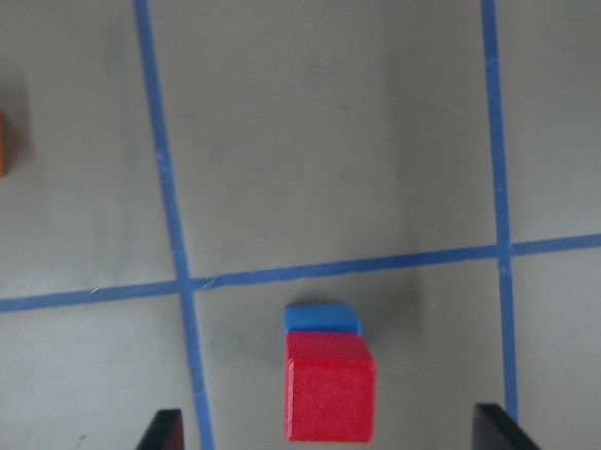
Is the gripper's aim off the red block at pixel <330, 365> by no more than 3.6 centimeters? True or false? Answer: true
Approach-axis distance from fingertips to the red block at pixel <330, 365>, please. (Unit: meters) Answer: 0.097 meters along the approach axis.
